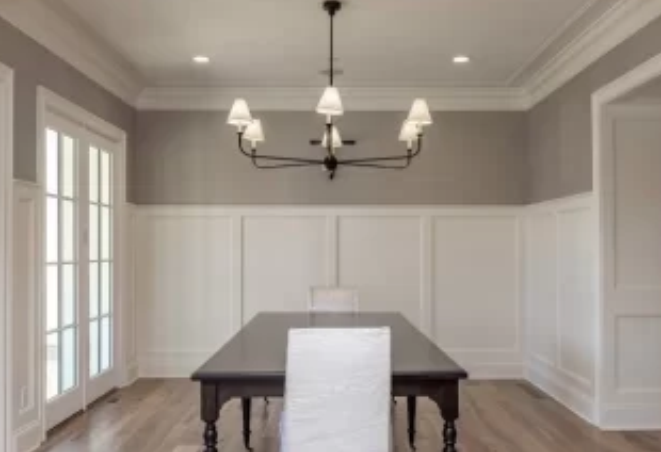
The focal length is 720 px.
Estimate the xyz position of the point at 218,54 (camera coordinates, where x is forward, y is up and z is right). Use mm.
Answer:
(5415, 1269, -836)

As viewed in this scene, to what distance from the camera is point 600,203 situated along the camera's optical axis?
189 inches

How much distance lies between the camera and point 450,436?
284 cm

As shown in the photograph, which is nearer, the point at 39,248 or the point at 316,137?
the point at 39,248

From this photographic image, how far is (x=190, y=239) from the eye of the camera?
641 cm

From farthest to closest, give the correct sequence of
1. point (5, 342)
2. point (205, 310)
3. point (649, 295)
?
1. point (205, 310)
2. point (649, 295)
3. point (5, 342)

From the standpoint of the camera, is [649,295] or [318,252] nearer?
[649,295]

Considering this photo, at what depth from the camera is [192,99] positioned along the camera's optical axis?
6428mm

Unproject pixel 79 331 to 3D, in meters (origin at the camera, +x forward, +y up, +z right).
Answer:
(5.09, -0.76, -1.81)

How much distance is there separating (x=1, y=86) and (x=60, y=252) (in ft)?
4.22

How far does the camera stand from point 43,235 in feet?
14.4

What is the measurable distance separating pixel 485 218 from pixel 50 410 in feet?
12.9

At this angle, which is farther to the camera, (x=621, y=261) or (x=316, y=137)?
(x=316, y=137)

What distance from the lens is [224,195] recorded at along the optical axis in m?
6.43

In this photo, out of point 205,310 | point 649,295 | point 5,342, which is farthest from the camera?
point 205,310

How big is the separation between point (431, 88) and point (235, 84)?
67.5 inches

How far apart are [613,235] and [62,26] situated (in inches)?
148

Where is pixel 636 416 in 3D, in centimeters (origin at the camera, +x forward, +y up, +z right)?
(473, -126, 201)

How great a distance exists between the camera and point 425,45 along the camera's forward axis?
5258 millimetres

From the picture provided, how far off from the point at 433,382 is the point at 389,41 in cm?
300

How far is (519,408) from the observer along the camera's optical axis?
526cm

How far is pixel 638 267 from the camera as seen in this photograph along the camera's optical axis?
4785mm

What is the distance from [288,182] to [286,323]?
7.50 ft
